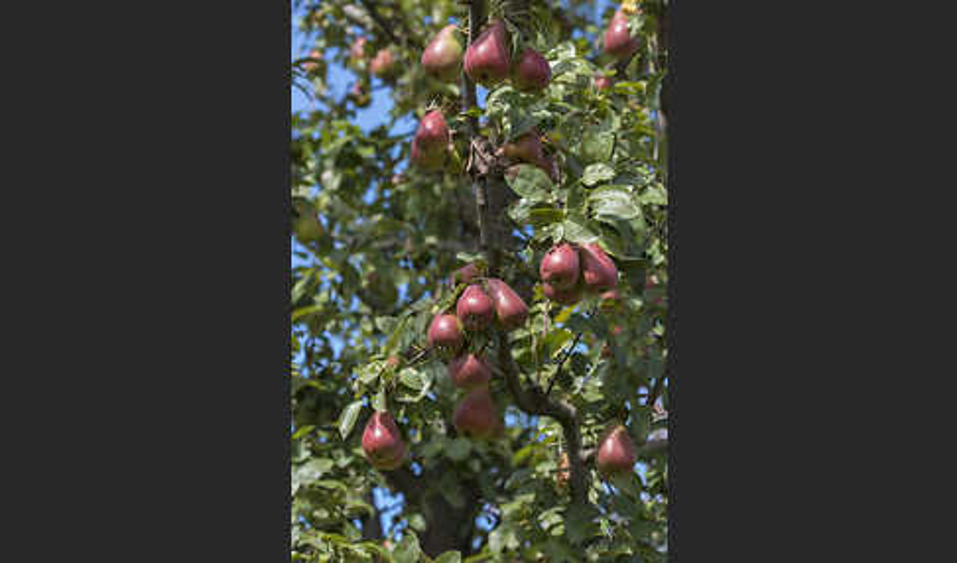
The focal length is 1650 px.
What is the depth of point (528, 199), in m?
2.318
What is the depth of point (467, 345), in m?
2.318
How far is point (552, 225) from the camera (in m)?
2.280
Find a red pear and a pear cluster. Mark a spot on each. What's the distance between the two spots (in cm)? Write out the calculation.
Red pear: pixel (489, 56), depth ≈ 220.0 cm
Pear cluster: pixel (467, 361), depth ≈ 235.3 cm
Gap in the image plane ≈ 41.4 cm
Depth gap = 235.3 - 220.0 = 15.3 cm
Straight-line distance = √(gap in the image plane² + depth gap²) = √(41.4² + 15.3²) = 44.1 cm
